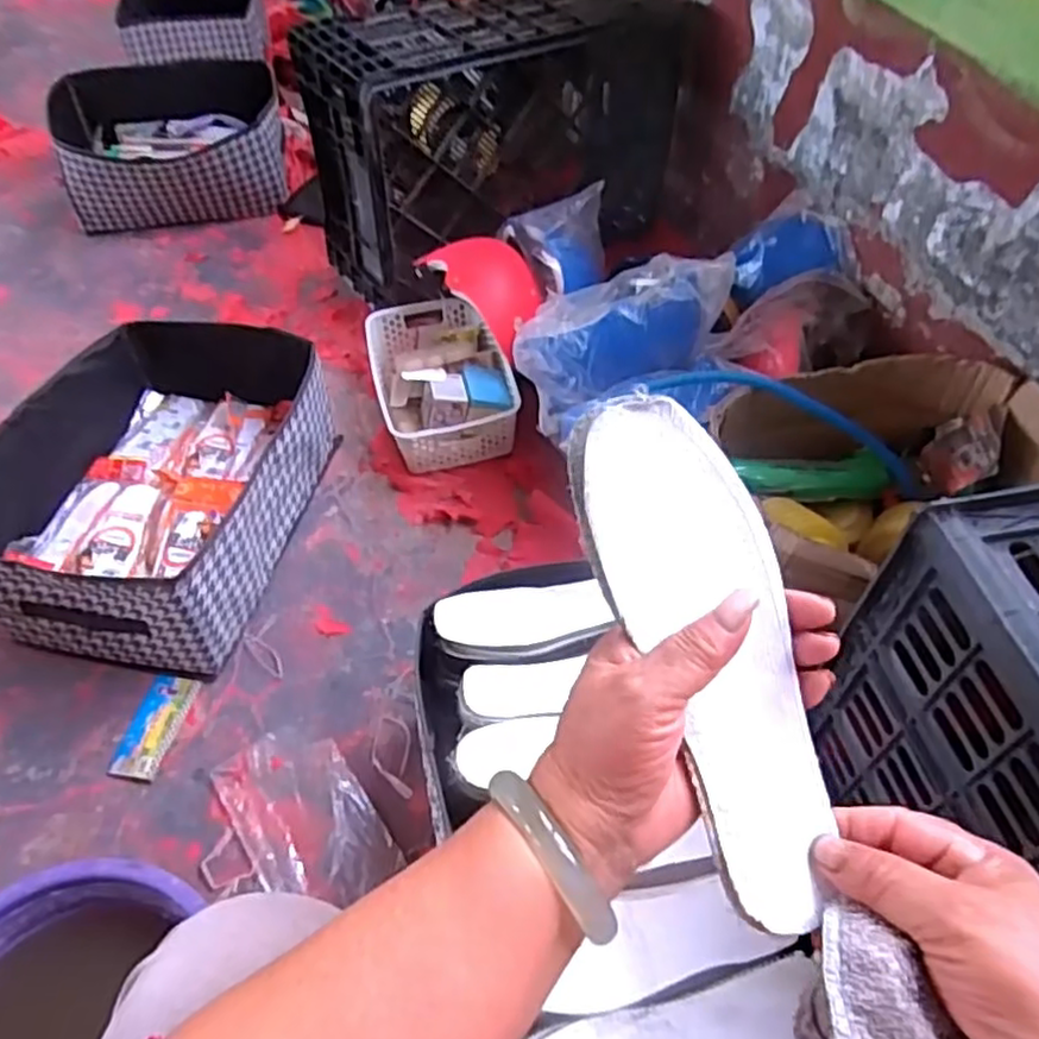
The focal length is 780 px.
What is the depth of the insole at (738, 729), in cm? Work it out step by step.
Opposite edges: (596, 405), (815, 929)
True size ≈ 23.4 cm
Apparent size = sqrt((815 - 596)^2 + (929 - 405)^2) = 568 px
Depth = focal length * true size / apparent size = 780 * 23.4 / 568 = 32.1 cm
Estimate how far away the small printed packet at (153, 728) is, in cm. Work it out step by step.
Opposite edges: (179, 677), (126, 779)
True size ≈ 13.1 cm
Apparent size = sqrt((179 - 126)^2 + (779 - 677)^2) = 115 px
Depth = focal length * true size / apparent size = 780 * 13.1 / 115 = 88.9 cm
